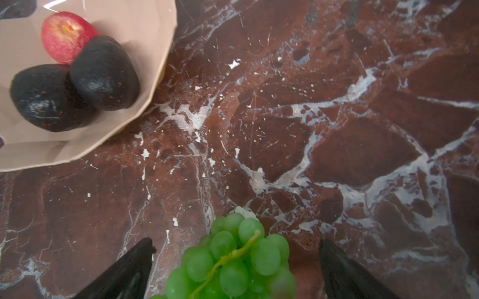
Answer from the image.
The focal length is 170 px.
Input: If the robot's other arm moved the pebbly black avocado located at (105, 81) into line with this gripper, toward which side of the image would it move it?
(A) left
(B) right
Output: B
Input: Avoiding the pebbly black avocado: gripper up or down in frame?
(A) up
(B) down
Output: B
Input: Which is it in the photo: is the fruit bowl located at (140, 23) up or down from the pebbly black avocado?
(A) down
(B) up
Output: B
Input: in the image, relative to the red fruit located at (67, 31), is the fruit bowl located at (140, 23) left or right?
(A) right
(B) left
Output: A
